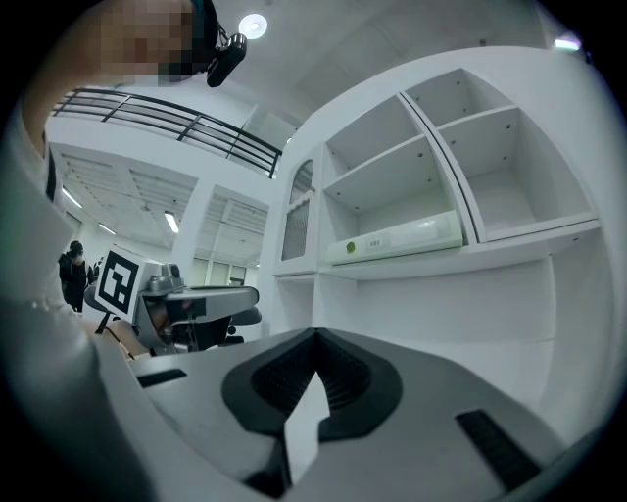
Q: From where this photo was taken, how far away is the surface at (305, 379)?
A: about 3.5 in
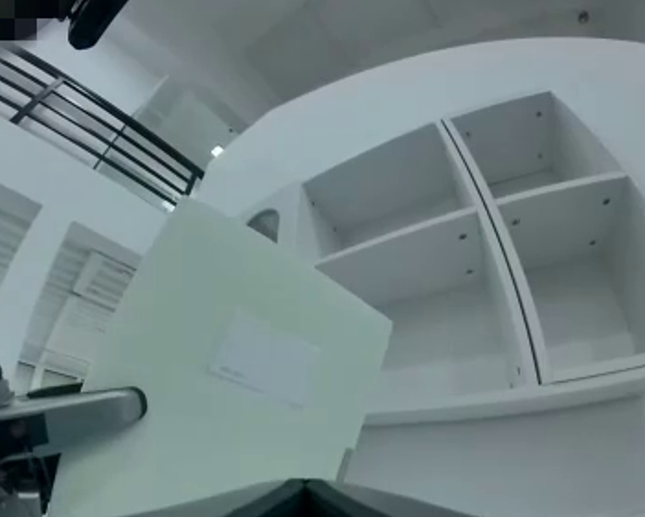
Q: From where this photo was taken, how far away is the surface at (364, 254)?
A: about 22.8 in
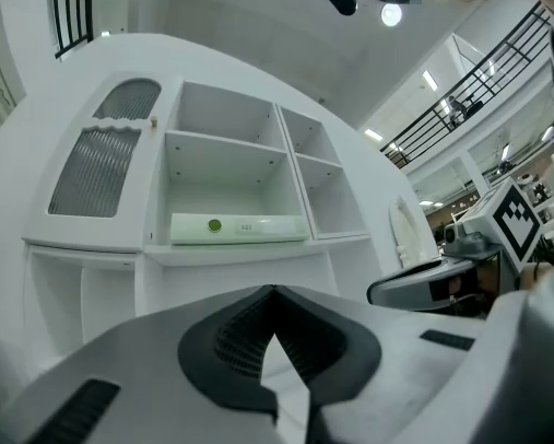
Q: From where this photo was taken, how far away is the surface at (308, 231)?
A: about 17.8 in
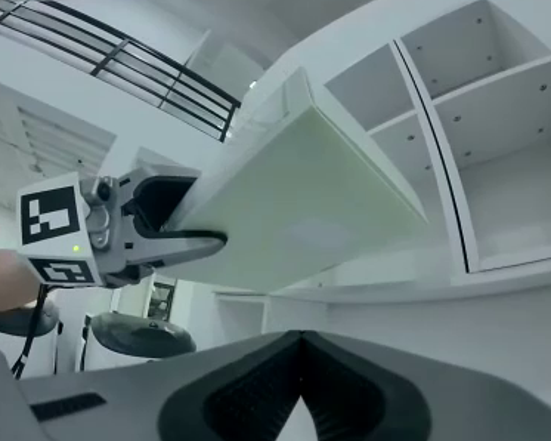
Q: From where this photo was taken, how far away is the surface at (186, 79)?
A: about 97.2 in
